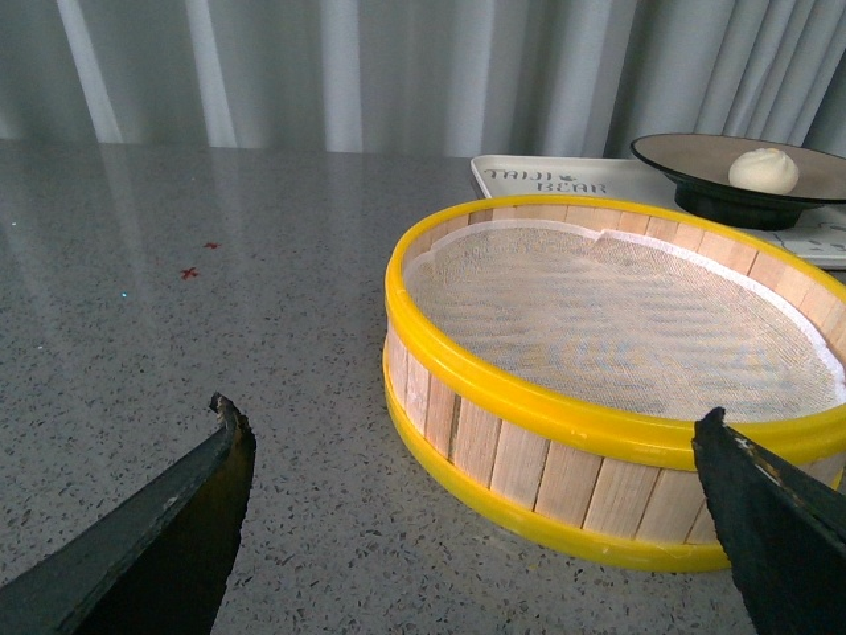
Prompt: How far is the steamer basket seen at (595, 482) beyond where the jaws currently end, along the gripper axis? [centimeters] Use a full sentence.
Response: The remaining forward travel before the fingers are even with the steamer basket seen at (595, 482) is 5.0 centimeters.

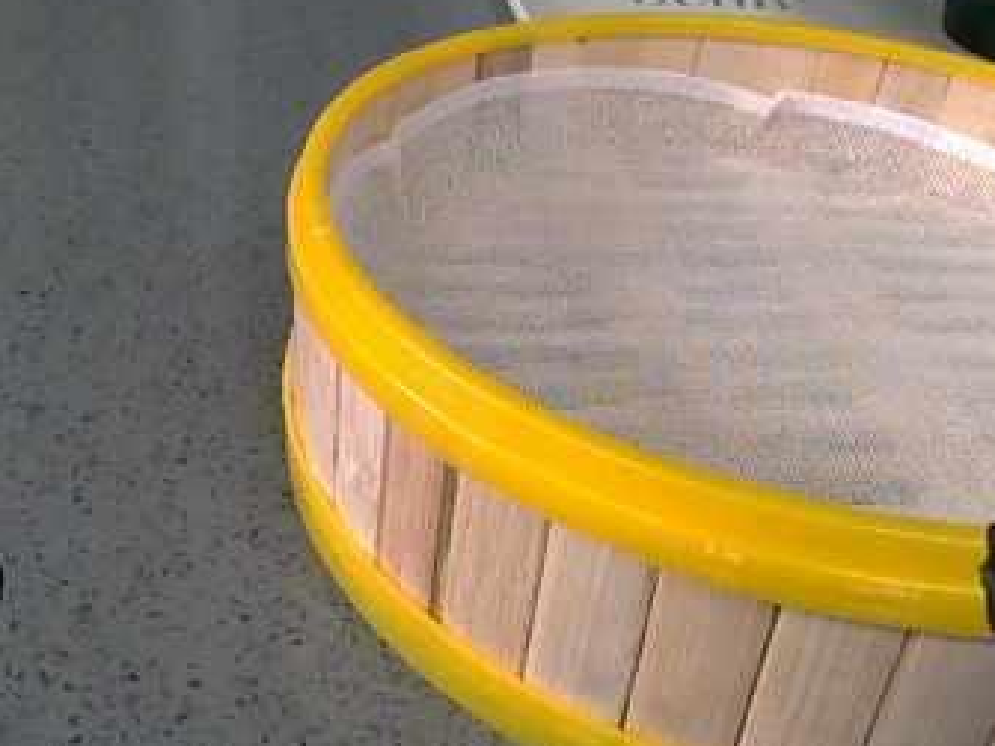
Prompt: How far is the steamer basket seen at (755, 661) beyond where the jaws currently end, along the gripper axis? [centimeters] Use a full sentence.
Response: The remaining forward travel before the fingers are even with the steamer basket seen at (755, 661) is 4.9 centimeters.

